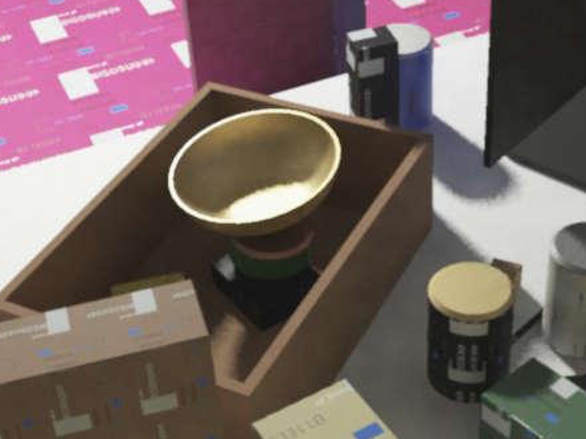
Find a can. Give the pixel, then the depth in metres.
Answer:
[468,329], 1.027 metres

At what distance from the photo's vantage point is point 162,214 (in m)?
1.27

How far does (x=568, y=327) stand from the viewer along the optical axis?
1101mm

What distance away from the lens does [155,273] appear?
1249mm

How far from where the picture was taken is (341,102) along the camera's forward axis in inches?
58.08

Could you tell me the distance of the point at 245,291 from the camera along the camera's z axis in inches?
46.32

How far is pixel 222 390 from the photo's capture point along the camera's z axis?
37.90 inches

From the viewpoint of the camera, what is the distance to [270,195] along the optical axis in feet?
3.97
